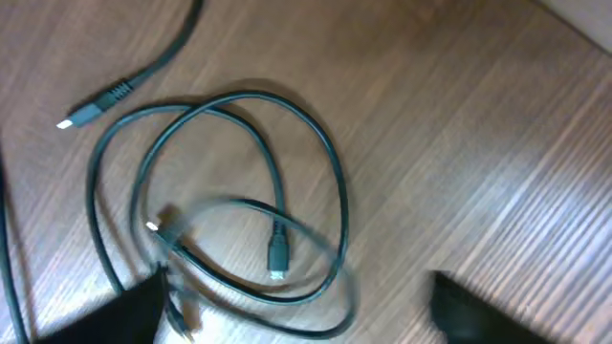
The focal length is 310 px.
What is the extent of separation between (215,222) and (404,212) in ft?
0.44

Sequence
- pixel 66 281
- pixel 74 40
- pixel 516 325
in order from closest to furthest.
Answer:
pixel 516 325 → pixel 74 40 → pixel 66 281

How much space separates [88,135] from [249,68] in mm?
123

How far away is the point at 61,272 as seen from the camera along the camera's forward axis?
23.1cm

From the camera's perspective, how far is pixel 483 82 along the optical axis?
0.677ft

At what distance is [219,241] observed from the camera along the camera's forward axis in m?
0.23

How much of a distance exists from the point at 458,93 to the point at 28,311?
35.5 cm

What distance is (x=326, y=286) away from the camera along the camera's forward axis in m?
0.23

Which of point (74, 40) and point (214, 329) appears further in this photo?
point (214, 329)

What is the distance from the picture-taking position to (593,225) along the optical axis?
0.720ft

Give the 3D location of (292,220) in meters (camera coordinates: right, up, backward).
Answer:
(-0.008, -0.035, -0.222)

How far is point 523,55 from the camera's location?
203mm

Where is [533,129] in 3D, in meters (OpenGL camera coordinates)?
(0.158, 0.029, -0.210)

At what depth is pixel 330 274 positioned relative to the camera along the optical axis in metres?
0.23

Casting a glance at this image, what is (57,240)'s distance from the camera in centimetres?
22.7

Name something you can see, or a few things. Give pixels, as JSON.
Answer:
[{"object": "cables", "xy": [329, 157]}]

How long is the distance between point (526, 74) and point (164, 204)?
0.868ft

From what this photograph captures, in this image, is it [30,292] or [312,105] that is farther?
[30,292]
